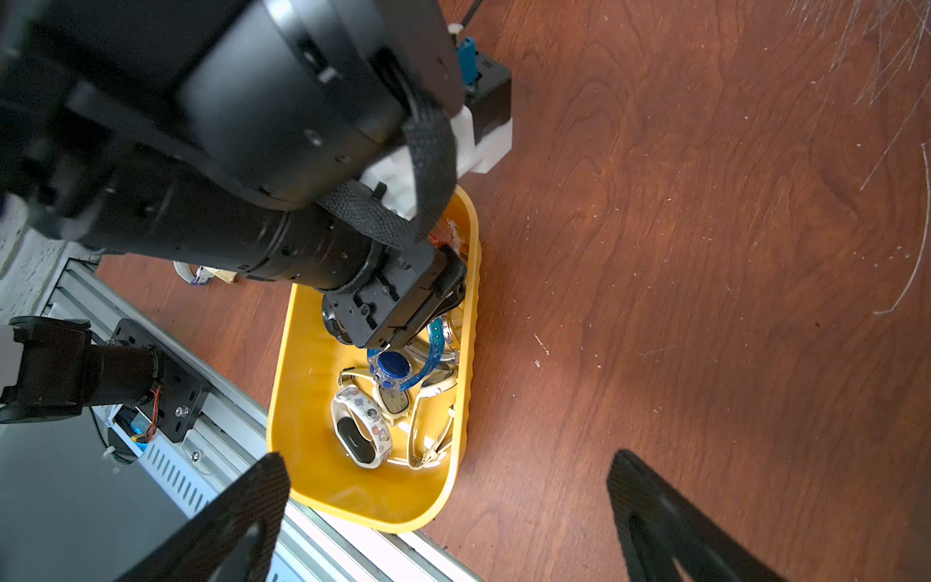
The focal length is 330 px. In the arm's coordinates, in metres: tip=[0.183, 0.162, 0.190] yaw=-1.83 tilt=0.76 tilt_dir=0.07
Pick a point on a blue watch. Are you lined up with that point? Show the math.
Blue watch: at (395, 371)
Where the gripper would land, going straight down: (519, 411)
Gap right in the picture ≈ -0.096 m
Gap up in the picture ≈ 0.029 m
Picture right, in the arm's axes = (cos(yaw), sin(yaw)) = (cos(-1.83), sin(-1.83)) = (-0.256, -0.967)
Picture up, in the arm's axes = (-sin(yaw), cos(yaw)) = (0.967, -0.256)
Move = gap right × picture right + gap up × picture up = -0.096 × (-0.256, -0.967) + 0.029 × (0.967, -0.256) = (0.053, 0.085) m
New position = tip + move = (0.183, 0.162) + (0.053, 0.085) = (0.236, 0.247) m
Distance to move = √(0.053² + 0.085²) = 0.100 m
Lined up (within 0.02 m)? 0.100 ≥ 0.02, so no
